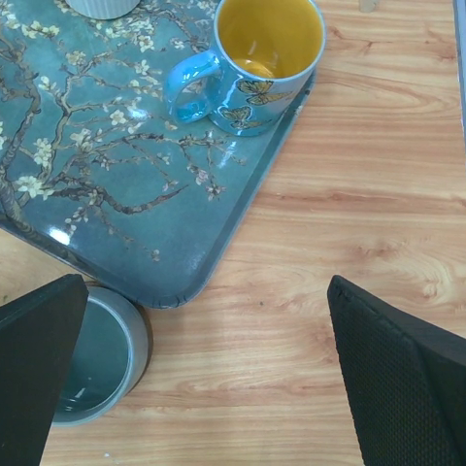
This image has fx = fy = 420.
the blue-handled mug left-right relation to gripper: Right
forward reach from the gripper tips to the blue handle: 8 inches
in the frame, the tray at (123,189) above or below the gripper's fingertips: Above
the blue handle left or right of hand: Left
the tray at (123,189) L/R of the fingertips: Left
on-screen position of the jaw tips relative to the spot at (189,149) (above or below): Below
